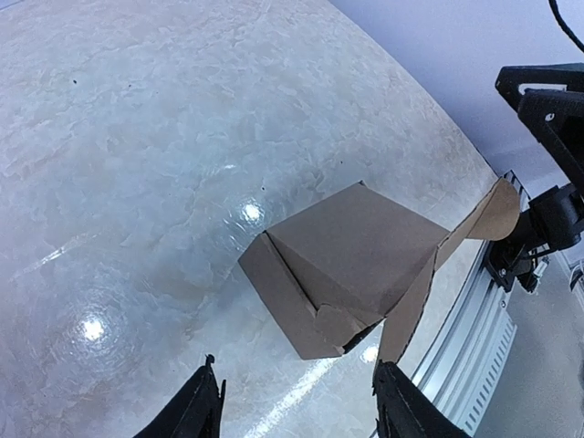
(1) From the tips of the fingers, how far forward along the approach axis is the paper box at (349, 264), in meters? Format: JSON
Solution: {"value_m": 0.098}
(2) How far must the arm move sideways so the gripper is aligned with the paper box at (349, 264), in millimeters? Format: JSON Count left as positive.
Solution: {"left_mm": -34}
